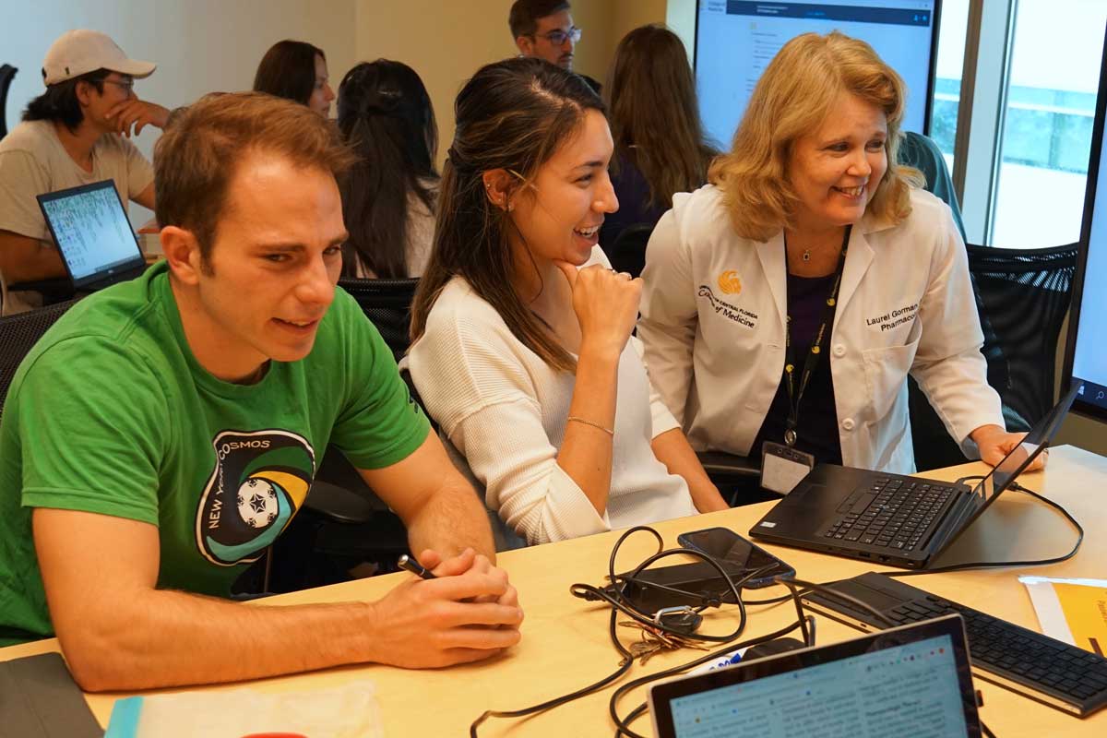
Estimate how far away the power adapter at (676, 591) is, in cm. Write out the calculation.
Endpoints: (620, 596), (723, 580)
Actual span ≈ 13.2 cm
Span in the image = √((723 − 620)² + (596 − 580)²) = 104 px
Focal length ≈ 1150 px
Distance = focal length × actual span / span in the image = 1150 × 13.2 / 104 = 146.0 cm
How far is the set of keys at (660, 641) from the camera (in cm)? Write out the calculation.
Endpoints: (620, 621), (705, 650)
Actual span ≈ 10.6 cm
Span in the image = √((705 − 620)² + (650 − 621)²) = 90 px
Distance = focal length × actual span / span in the image = 1150 × 10.6 / 90 = 135.4 cm
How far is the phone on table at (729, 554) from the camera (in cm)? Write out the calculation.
Endpoints: (677, 537), (794, 575)
Actual span ≈ 16.8 cm
Span in the image = √((794 − 677)² + (575 − 537)²) = 123 px
Distance = focal length × actual span / span in the image = 1150 × 16.8 / 123 = 157.1 cm
